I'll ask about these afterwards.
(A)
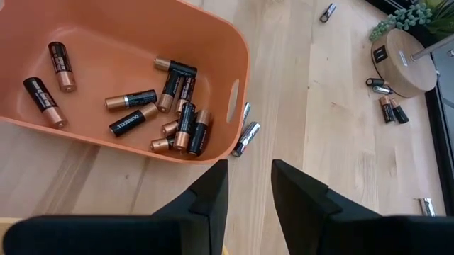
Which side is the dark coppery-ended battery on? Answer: Left.
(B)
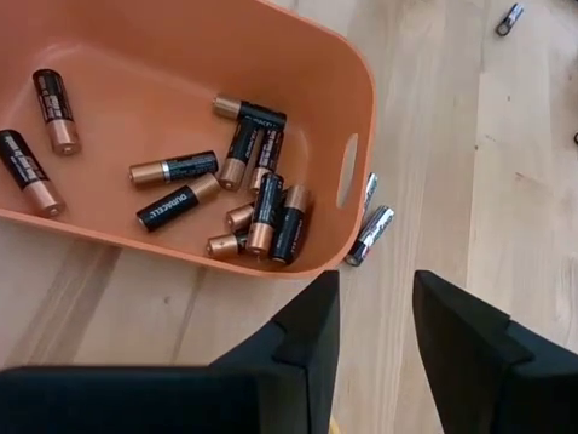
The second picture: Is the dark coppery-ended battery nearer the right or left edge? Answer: Left.
